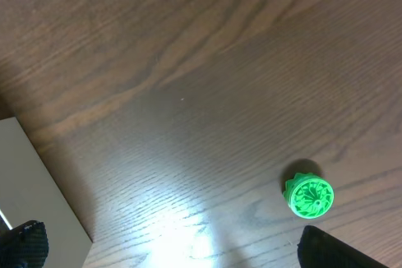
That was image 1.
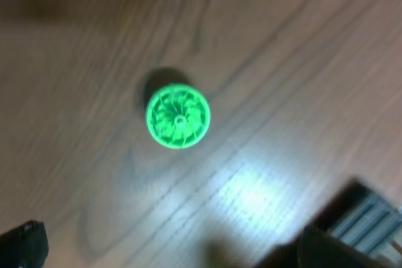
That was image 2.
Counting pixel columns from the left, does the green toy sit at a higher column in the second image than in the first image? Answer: No.
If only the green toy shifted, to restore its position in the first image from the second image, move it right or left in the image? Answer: Right.
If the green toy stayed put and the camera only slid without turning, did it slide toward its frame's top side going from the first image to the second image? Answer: No.
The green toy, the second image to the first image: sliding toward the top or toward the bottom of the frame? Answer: Toward the bottom.
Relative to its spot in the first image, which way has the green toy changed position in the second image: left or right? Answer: Left.
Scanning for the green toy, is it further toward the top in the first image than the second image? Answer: No.
